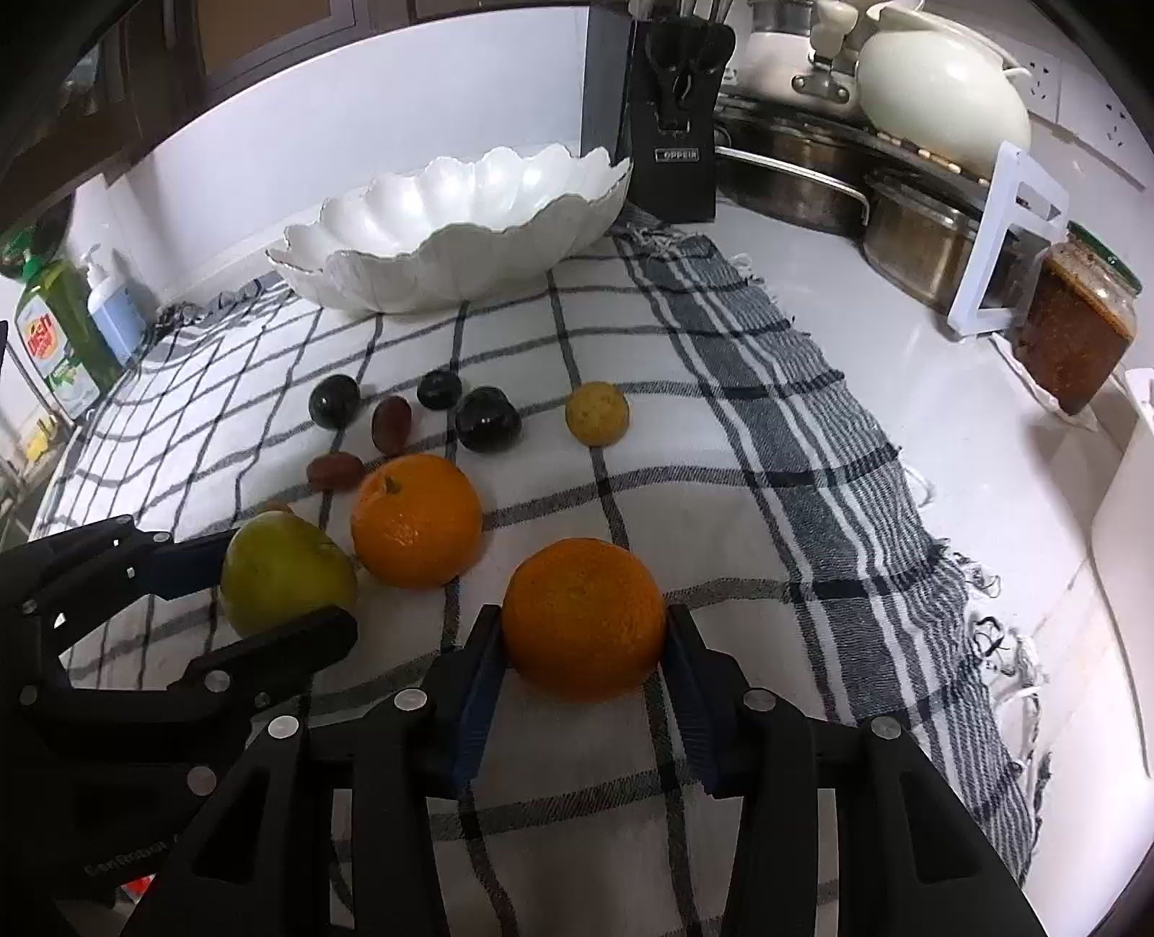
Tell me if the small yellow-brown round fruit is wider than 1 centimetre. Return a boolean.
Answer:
true
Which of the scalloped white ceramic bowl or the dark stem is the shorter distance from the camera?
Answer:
Pretty sure it's the dark stem.
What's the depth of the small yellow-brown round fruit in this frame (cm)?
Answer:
Roughly 17.2 centimetres from the viewpoint.
